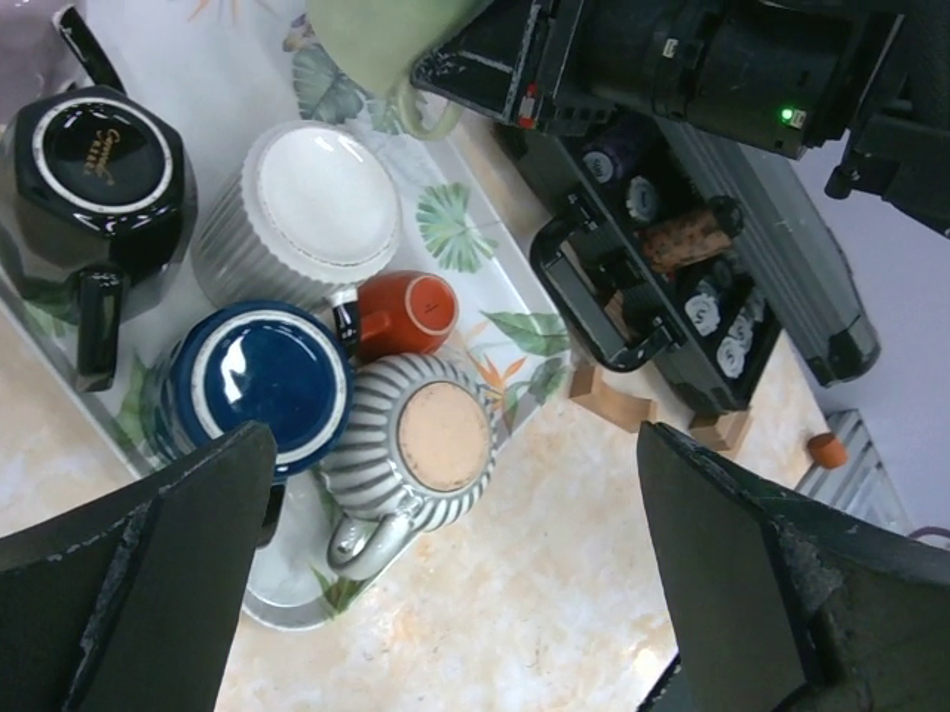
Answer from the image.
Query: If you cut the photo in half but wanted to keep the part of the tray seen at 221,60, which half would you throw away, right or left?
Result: right
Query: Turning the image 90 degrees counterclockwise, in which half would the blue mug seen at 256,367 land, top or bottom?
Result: bottom
